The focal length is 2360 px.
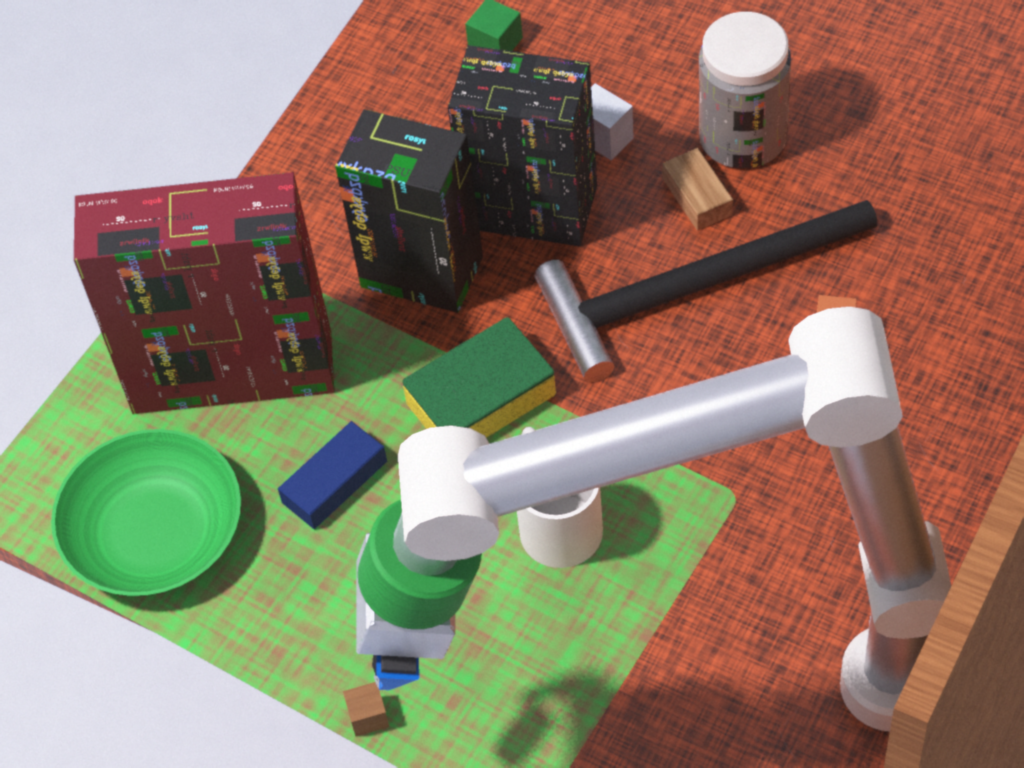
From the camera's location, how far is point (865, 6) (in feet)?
6.980

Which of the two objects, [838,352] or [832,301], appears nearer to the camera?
[838,352]

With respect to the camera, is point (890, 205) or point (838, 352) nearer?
point (838, 352)

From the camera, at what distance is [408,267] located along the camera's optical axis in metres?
1.943

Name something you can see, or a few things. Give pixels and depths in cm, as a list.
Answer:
- box (528, 142): 189.8 cm
- block (332, 475): 186.9 cm

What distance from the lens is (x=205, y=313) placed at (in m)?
1.830

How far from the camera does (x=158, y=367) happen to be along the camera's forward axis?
6.194ft

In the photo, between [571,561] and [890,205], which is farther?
[890,205]

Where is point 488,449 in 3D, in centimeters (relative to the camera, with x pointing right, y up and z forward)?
(-1.4, -4.0, 142.7)

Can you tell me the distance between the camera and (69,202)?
3.147 m

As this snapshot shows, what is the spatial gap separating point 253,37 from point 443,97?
48.69 inches

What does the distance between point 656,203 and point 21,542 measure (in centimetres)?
60.4

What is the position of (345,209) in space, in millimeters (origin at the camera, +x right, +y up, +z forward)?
(-134, 141, 1903)

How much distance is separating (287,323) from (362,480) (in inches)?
5.58

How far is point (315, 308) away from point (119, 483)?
219 millimetres

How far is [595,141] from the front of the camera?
80.63 inches

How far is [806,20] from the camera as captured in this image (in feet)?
6.966

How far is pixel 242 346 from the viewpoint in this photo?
6.144 ft
